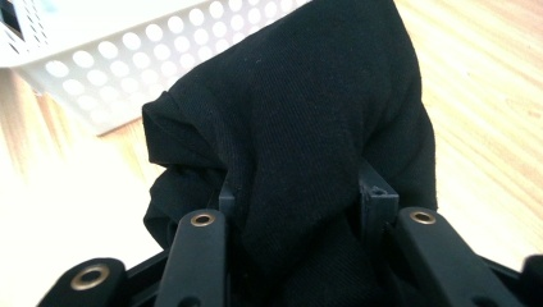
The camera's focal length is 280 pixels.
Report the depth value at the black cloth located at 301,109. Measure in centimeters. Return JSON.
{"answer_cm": 7.5}
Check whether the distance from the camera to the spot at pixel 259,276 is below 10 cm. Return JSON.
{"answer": true}
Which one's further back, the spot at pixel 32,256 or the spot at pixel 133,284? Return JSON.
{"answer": "spot at pixel 32,256"}
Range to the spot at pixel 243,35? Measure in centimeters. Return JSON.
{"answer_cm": 22.1}
